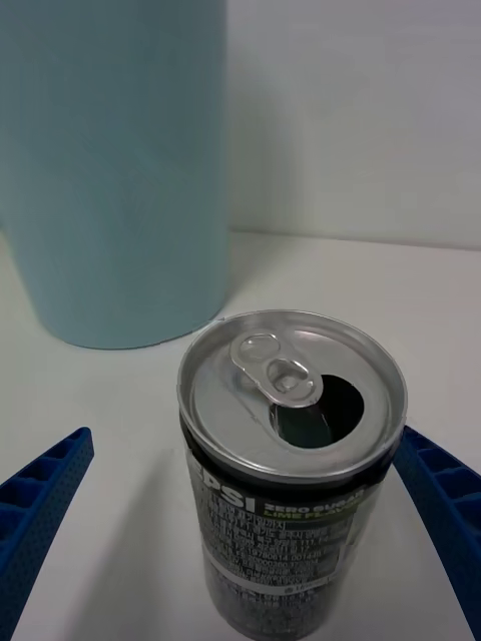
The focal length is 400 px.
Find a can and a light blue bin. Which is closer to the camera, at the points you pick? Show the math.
Can: at (288, 446), depth: about 7.9 cm
Light blue bin: at (112, 165), depth: about 19.3 cm
Compare the depths: 7.9 < 19.3
Answer: can
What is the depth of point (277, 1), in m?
0.287
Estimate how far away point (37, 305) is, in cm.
26.1
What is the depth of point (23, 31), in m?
0.155
